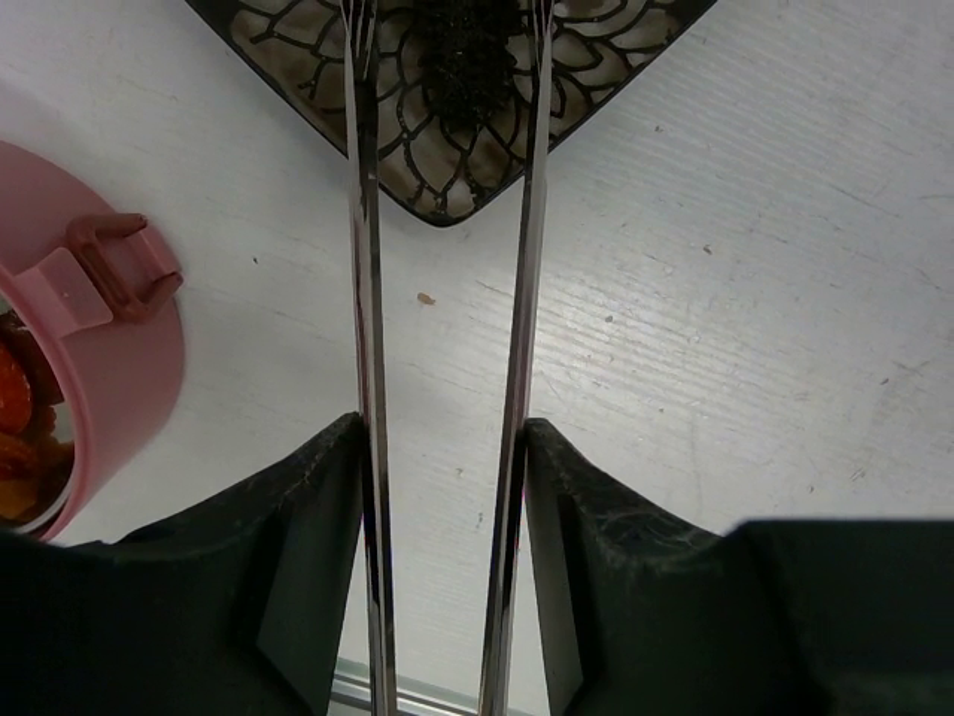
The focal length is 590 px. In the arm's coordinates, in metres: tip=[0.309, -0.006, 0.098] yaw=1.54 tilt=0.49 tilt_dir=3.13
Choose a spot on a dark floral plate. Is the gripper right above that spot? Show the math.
Dark floral plate: at (441, 170)
Where the gripper would land: (457, 320)
Gap right in the picture ≈ -0.003 m
Gap up in the picture ≈ 0.058 m
Picture right, in the arm's axes = (cos(yaw), sin(yaw)) = (cos(1.54), sin(1.54)) = (0.031, 1.000)
Picture up, in the arm's axes = (-sin(yaw), cos(yaw)) = (-1.000, 0.031)
Move = gap right · picture right + gap up · picture up = -0.003 · (0.031, 1.000) + 0.058 · (-1.000, 0.031) = (-0.058, -0.001) m
New position = tip + move = (0.309, -0.006) + (-0.058, -0.001) = (0.251, -0.007) m
Length of the move = √((-0.058)² + (-0.001)²) = 0.058 m
Lined up (within 0.02 m)? 0.058 ≥ 0.02, so no
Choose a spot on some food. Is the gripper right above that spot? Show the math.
Food: at (35, 458)
Where the gripper would land: (457, 320)
Gap right in the picture ≈ -0.172 m
Gap up in the picture ≈ -0.053 m
Picture right, in the arm's axes = (cos(yaw), sin(yaw)) = (cos(1.54), sin(1.54)) = (0.031, 1.000)
Picture up, in the arm's axes = (-sin(yaw), cos(yaw)) = (-1.000, 0.031)
Move = gap right · picture right + gap up · picture up = -0.172 · (0.031, 1.000) + (-0.053) · (-1.000, 0.031) = (0.048, -0.174) m
New position = tip + move = (0.309, -0.006) + (0.048, -0.174) = (0.357, -0.180) m
Length of the move = √(0.048² + (-0.174)²) = 0.180 m
Lined up (within 0.02 m)? 0.180 ≥ 0.02, so no
